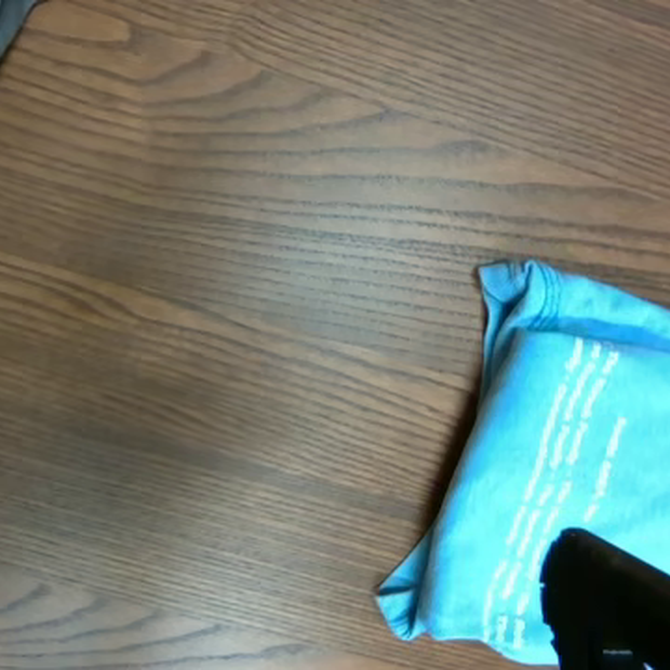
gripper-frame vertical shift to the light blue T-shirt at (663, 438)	down 10.3 centimetres
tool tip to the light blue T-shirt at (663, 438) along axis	17.3 centimetres
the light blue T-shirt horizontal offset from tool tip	right 19.8 centimetres
